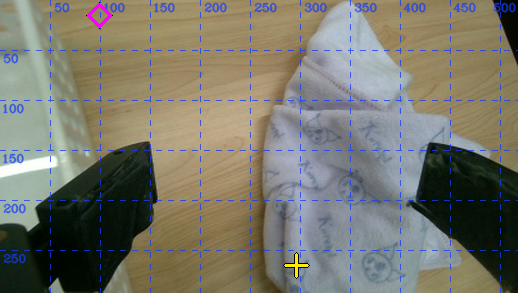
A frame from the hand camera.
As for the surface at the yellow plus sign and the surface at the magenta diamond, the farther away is the surface at the magenta diamond.
